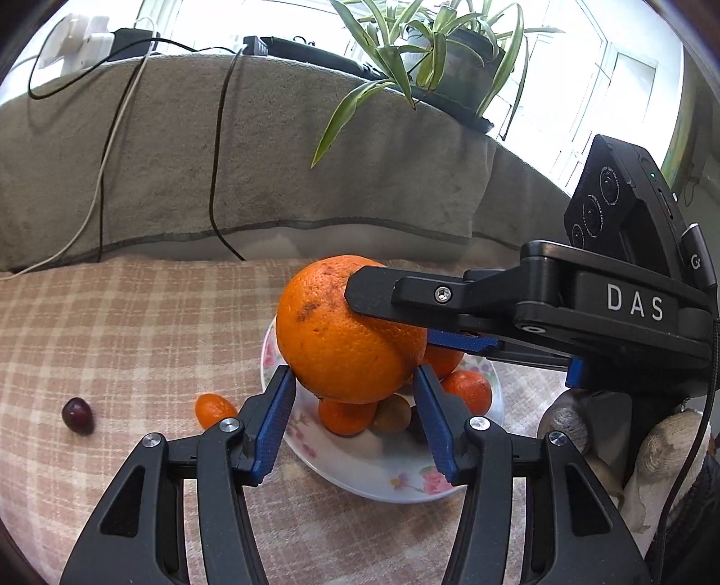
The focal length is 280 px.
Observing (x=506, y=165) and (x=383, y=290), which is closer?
(x=383, y=290)

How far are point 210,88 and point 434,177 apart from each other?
0.814 feet

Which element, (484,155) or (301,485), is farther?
(484,155)

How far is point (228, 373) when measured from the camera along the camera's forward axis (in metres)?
0.172

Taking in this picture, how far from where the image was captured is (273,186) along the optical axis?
9.57 inches

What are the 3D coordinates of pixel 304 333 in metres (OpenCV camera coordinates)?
(-0.019, 0.013, 0.105)

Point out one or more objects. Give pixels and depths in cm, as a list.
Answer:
- held orange (347, 333): 10.2 cm

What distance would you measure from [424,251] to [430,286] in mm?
304

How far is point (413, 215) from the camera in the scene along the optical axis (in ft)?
1.008

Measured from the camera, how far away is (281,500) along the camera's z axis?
0.122m

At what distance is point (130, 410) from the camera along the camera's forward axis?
0.123 m

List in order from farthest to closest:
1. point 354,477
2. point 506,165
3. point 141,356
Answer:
point 506,165 → point 141,356 → point 354,477

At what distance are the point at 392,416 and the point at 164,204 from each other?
26.2 centimetres

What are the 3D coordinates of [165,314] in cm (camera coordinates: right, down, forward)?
(-15.2, 1.3, 18.5)

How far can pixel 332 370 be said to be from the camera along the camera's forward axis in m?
0.103

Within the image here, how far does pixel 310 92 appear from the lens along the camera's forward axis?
18.8 centimetres

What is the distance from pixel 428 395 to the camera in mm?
96

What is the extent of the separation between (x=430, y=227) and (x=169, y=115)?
0.974ft
